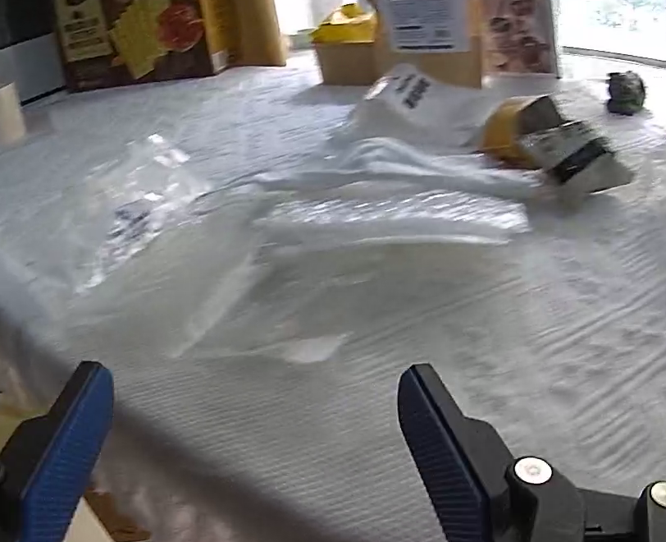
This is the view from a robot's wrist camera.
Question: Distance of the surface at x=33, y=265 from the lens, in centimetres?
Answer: That's 28.1 centimetres.

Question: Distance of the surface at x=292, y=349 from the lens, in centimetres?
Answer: That's 19.7 centimetres.

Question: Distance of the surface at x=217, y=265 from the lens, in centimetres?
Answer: That's 25.8 centimetres.

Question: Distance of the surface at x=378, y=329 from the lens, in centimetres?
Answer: That's 20.2 centimetres.

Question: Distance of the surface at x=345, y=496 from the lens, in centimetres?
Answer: That's 13.8 centimetres.

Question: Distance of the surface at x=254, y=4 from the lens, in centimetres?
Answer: That's 75.9 centimetres.

